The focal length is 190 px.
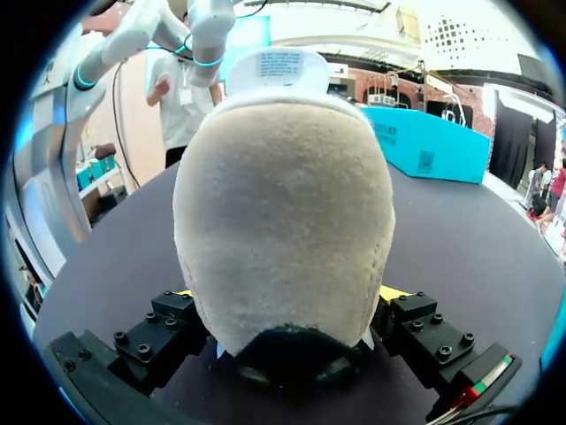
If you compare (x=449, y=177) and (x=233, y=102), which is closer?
(x=233, y=102)

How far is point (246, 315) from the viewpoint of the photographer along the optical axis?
0.160 ft

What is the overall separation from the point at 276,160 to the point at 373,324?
96mm

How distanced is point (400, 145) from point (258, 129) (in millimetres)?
417

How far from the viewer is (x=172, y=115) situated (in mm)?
718

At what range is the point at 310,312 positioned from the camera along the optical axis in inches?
1.91

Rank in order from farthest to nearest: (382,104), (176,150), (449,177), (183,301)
1. (382,104)
2. (176,150)
3. (449,177)
4. (183,301)

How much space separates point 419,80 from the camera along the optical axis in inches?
168.23

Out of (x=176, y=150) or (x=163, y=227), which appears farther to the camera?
(x=176, y=150)

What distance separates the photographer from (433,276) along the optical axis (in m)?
0.126

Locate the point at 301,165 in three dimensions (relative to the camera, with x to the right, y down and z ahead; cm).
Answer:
(0.1, -1.3, 4.3)

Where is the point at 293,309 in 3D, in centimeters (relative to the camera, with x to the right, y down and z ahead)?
(-0.1, 2.6, 4.8)

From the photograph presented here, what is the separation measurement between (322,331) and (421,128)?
15.20 inches

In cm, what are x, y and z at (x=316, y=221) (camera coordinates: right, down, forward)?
(0.5, 0.1, 4.6)

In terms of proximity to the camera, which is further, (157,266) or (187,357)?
(157,266)

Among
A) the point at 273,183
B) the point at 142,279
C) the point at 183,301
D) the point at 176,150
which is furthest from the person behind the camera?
the point at 176,150

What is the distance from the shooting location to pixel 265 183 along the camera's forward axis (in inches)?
1.71

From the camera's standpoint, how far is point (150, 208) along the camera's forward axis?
0.841 feet

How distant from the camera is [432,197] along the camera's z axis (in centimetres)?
25.1

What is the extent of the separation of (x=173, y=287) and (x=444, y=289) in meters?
0.233

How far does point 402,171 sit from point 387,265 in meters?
0.296

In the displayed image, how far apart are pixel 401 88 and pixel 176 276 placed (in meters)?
7.803

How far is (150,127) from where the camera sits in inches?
73.98
